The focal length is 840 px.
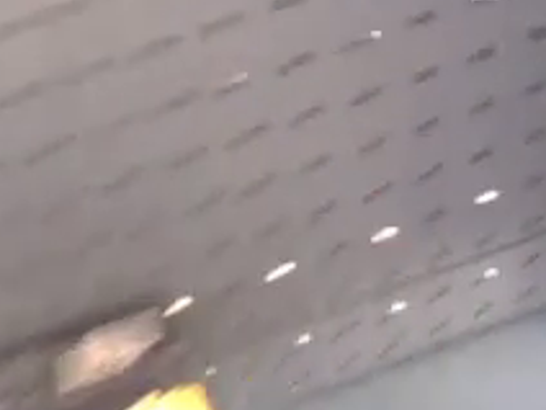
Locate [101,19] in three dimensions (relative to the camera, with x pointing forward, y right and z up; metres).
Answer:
(0.283, -0.057, 0.061)

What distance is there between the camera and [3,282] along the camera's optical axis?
32.6 cm

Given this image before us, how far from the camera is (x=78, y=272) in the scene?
336mm

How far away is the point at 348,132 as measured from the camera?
34.3 centimetres

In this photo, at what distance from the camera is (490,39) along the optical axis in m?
0.341

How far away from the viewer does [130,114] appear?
30.7 cm

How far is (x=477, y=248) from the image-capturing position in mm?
399

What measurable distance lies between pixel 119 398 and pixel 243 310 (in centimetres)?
7.1

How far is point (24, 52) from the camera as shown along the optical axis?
11.03 inches

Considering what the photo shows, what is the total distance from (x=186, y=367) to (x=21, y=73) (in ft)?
0.508

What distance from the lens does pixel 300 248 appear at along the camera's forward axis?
0.367m

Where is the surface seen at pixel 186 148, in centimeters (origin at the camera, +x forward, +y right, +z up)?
(32.3, -3.3, 2.1)

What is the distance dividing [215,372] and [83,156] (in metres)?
0.129

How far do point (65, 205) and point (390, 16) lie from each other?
138 millimetres

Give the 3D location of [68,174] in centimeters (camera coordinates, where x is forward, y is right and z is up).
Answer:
(31.1, -7.6, 1.1)

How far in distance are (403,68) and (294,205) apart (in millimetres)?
68

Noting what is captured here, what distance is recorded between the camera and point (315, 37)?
315 millimetres

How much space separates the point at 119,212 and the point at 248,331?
0.295 ft
